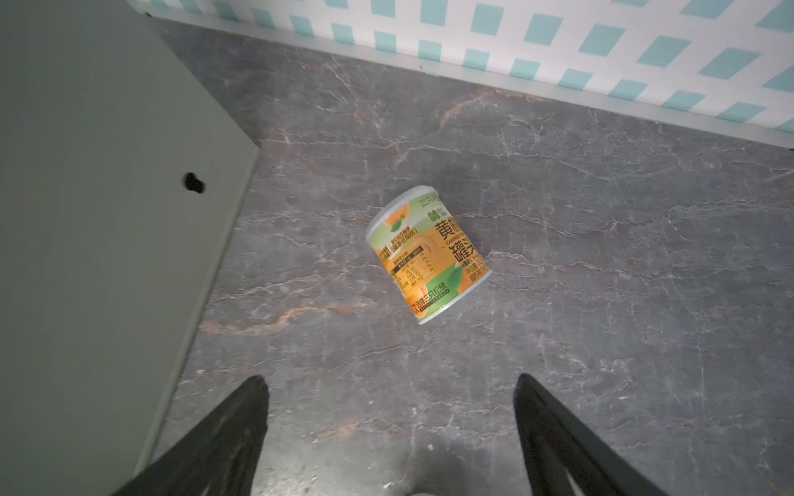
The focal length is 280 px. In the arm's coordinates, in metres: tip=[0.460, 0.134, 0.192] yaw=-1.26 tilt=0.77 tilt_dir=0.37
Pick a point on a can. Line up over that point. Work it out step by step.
Can: pixel (434, 264)
Going straight down, the gripper lands at: (398, 353)
Error right in the image ≈ 0.031 m
Error up in the image ≈ 0.064 m
Image right, in the arm's axes = (cos(yaw), sin(yaw)) = (cos(-1.26), sin(-1.26)) = (0.306, -0.952)
Image up, in the arm's axes = (-sin(yaw), cos(yaw)) = (0.952, 0.306)
Move = error right × image right + error up × image up = 0.031 × (0.306, -0.952) + 0.064 × (0.952, 0.306) = (0.070, -0.010) m
New position = tip + move = (0.460, 0.134) + (0.070, -0.010) = (0.530, 0.124) m
Length of the move = √(0.070² + (-0.010)²) = 0.071 m
Lined up before moving (within 0.02 m)? 0.071 ≥ 0.02, so no
